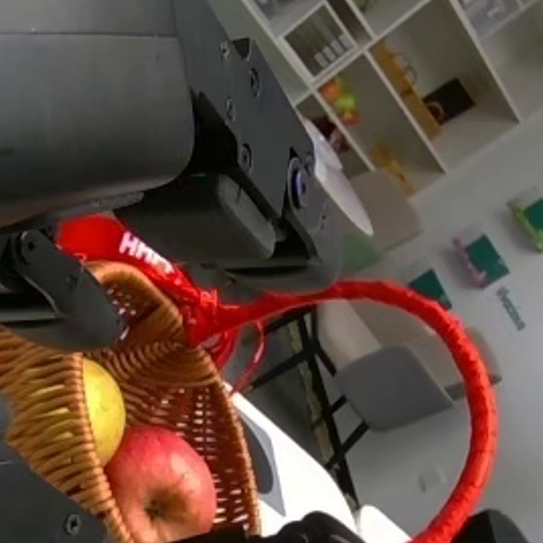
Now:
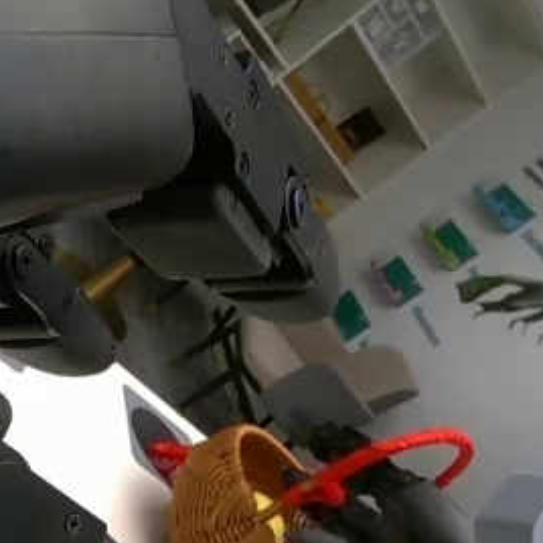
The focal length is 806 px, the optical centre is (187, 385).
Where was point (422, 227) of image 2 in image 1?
[511, 206]
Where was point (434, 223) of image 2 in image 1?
[524, 202]
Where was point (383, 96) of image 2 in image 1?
[475, 66]
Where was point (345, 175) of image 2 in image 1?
[430, 149]
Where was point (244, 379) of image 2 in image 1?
[318, 359]
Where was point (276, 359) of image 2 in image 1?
[352, 340]
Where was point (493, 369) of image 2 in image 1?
out of view
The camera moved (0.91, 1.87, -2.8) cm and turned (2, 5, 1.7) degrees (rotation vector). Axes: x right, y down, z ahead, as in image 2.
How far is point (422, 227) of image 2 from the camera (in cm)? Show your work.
Match in image 1: (511, 206)
Lens distortion: small
With the camera's turn undone = (511, 206) rotated by (-2, -5, -1.7) degrees = (425, 232)
Disparity in y = 232 - 227 = 5 px, too small to triangulate
Depth by eye ≈ 367.7 cm
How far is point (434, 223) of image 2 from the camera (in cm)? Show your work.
Match in image 1: (524, 202)
Lens distortion: small
With the camera's turn undone = (524, 202) rotated by (-2, -5, -1.7) degrees = (437, 228)
Disparity in y = 228 - 223 = 5 px, too small to triangulate
Depth by eye ≈ 364.7 cm
